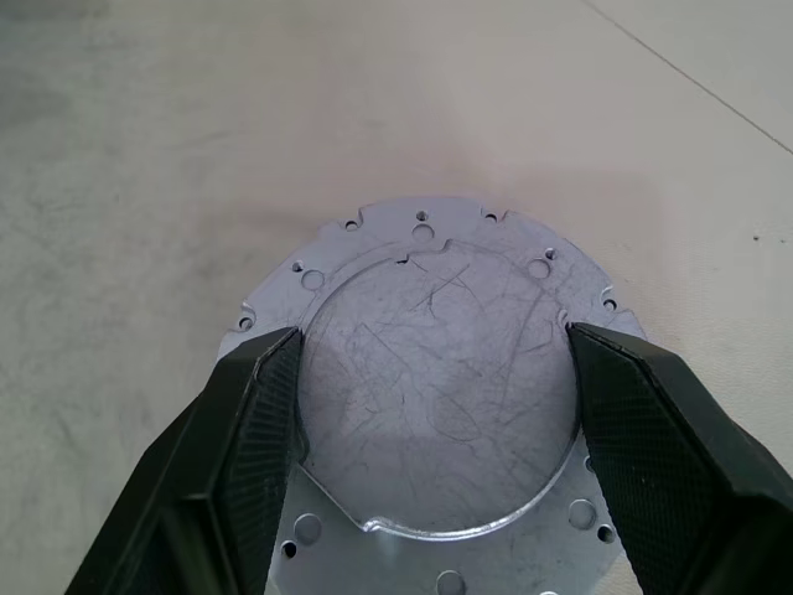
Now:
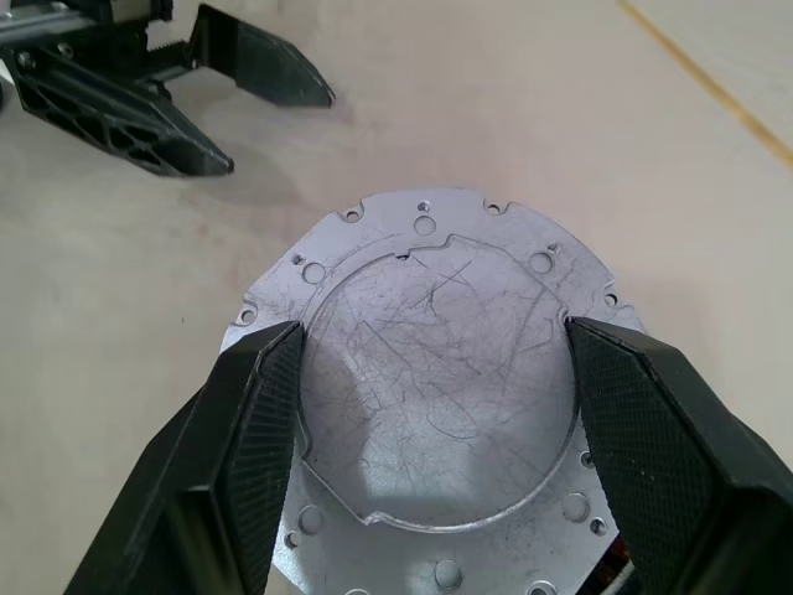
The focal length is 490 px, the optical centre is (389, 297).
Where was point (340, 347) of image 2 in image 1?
moved
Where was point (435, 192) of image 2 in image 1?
moved
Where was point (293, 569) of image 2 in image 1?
on the gripper
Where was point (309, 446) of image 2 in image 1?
moved
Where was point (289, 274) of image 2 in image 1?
moved
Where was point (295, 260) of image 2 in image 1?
moved
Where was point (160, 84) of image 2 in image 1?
out of view
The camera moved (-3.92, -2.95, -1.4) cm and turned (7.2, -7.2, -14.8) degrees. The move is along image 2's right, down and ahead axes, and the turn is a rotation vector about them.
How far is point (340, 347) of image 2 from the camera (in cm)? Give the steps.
Same point in image 1: it moved, so can't triangulate
Depth ≈ 10.1 cm
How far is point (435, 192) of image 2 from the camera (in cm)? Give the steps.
Same point in image 1: it moved, so can't triangulate
Depth ≈ 11.3 cm
